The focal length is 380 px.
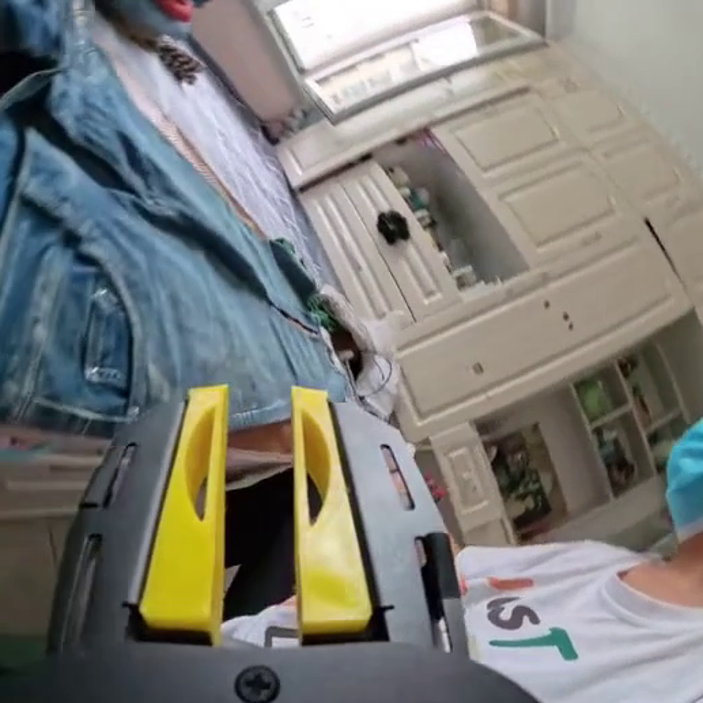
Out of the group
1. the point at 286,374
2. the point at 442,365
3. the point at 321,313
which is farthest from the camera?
the point at 442,365

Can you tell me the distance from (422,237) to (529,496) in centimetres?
254.2

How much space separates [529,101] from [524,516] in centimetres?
392.9

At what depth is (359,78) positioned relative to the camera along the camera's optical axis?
11.516ft

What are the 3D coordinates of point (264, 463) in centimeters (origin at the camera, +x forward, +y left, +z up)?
(76.0, 17.8, -23.3)

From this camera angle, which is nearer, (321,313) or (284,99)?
(321,313)

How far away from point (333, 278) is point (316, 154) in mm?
1347

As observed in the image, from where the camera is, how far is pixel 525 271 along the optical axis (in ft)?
9.446

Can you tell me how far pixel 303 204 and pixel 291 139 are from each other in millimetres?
882

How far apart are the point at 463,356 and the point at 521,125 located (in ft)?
7.616

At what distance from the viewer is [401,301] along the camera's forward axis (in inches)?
118.73

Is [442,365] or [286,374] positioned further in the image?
[442,365]

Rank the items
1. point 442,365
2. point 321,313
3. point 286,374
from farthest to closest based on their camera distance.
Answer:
point 442,365 > point 321,313 > point 286,374

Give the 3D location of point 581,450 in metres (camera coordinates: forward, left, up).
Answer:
(3.389, -2.294, -0.893)

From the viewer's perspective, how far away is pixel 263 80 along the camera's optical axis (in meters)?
3.310

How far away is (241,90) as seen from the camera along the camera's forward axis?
3.302 meters

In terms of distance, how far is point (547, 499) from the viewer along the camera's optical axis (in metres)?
3.328

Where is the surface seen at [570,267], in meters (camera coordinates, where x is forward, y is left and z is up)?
(2.826, -1.763, 0.682)

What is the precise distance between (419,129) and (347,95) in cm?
86.3

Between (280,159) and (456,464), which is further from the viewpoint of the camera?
(280,159)

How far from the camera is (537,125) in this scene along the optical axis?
3124 millimetres

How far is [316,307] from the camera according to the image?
201.3 centimetres

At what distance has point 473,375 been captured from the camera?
275.8 cm
